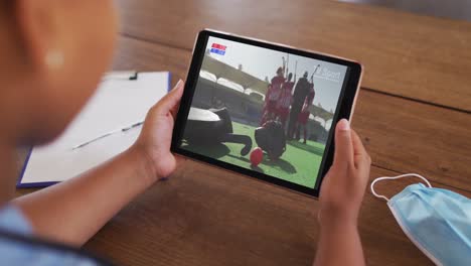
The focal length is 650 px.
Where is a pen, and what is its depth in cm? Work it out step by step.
Position in the image: (107, 135)
Edge pixels: (71, 148), (143, 122)
Span in the image = sqrt((143 - 71)^2 + (148 - 122)^2) = 77 px
Actual span: about 12.5 cm
Depth = focal length * actual span / span in the image = 650 * 12.5 / 77 = 105.5 cm
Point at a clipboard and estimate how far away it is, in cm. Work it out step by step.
Position in the image: (95, 124)
Edge pixels: (16, 186), (167, 72)
Span in the image = sqrt((167 - 16)^2 + (186 - 72)^2) = 189 px
Actual span: about 31.1 cm
Depth = focal length * actual span / span in the image = 650 * 31.1 / 189 = 107.0 cm
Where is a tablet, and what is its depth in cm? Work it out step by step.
Position in the image: (264, 109)
Edge pixels: (183, 97), (348, 117)
Span in the image = sqrt((348 - 183)^2 + (117 - 97)^2) = 166 px
Actual span: about 24.4 cm
Depth = focal length * actual span / span in the image = 650 * 24.4 / 166 = 95.5 cm
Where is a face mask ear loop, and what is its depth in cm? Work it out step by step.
Position in the image: (393, 178)
Edge pixels: (369, 188), (425, 177)
Span in the image = sqrt((425 - 369)^2 + (188 - 177)^2) = 57 px
Actual span: about 8.3 cm
Depth = focal length * actual span / span in the image = 650 * 8.3 / 57 = 94.6 cm
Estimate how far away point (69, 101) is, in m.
0.673
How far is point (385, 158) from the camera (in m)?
0.997
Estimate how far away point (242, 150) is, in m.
0.961
